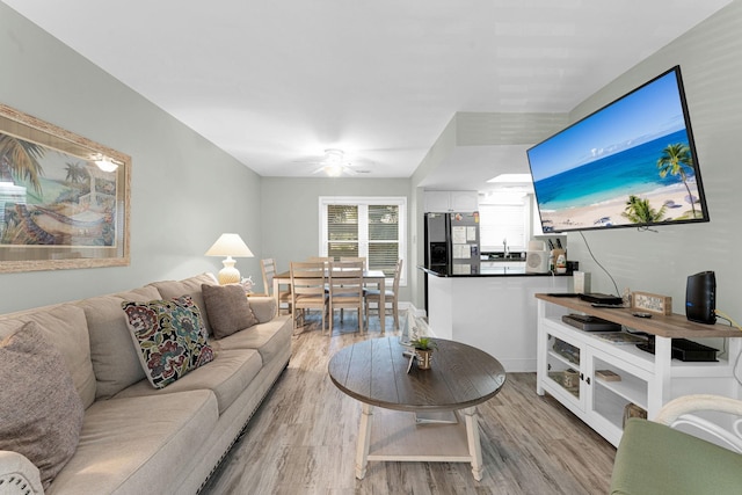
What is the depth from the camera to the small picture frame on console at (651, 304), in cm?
194.7
